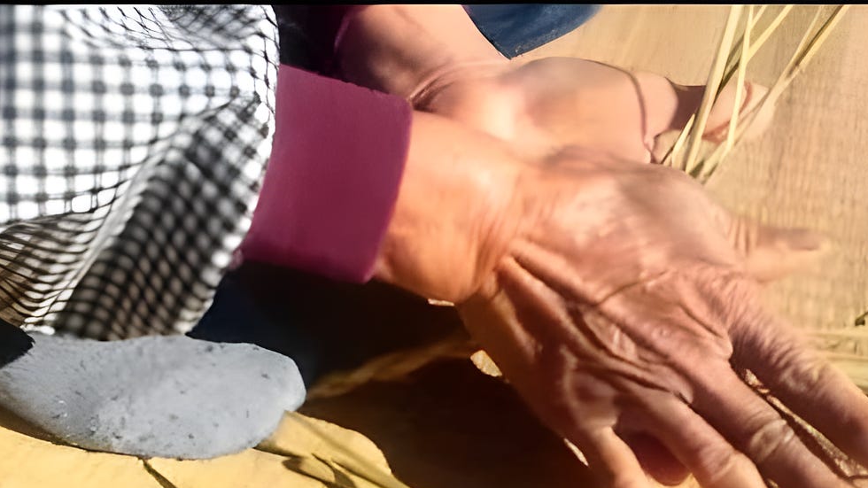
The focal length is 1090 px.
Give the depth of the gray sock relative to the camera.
42.4 cm
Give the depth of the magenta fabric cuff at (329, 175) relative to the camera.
38.8 cm
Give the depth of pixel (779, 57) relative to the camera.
37.9 cm
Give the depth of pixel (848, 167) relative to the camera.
35.6 cm
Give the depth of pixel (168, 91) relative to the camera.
34.8 cm
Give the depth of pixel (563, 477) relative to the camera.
42.2 cm
